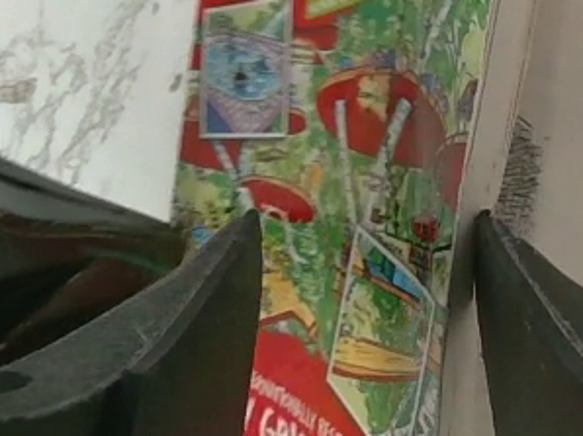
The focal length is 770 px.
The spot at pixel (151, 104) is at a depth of 10.3 in.
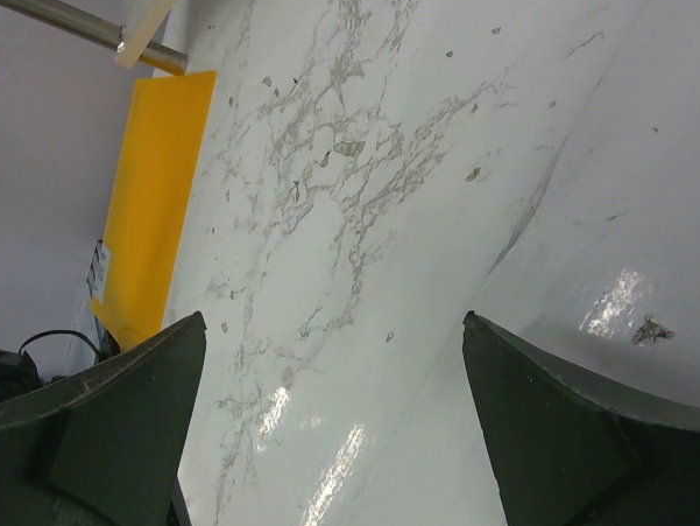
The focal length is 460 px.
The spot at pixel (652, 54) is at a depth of 5.5 in.
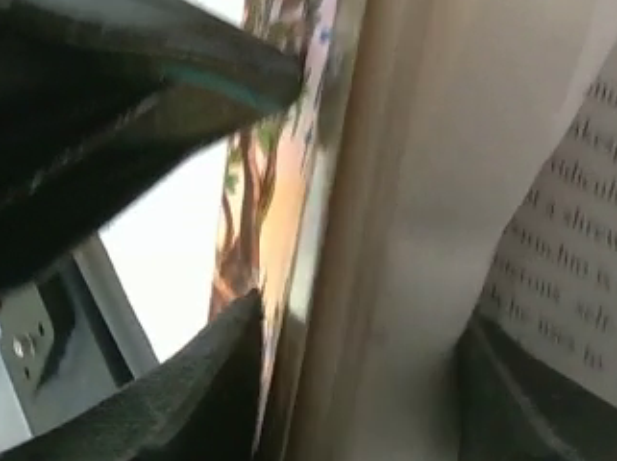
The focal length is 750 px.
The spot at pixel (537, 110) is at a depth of 4.3 in.
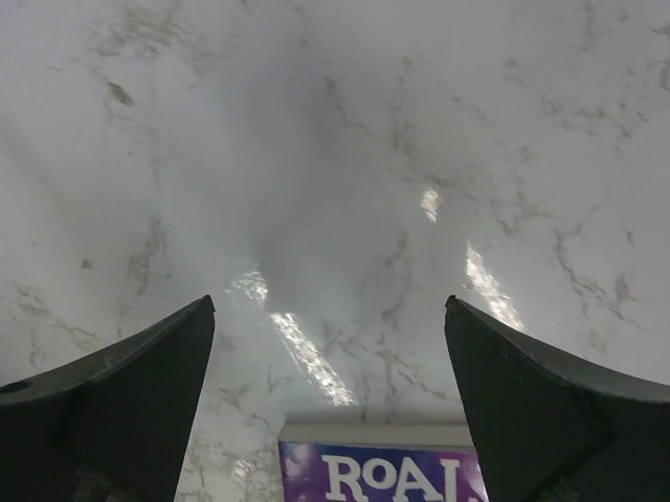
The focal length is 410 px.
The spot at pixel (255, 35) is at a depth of 6.4 in.
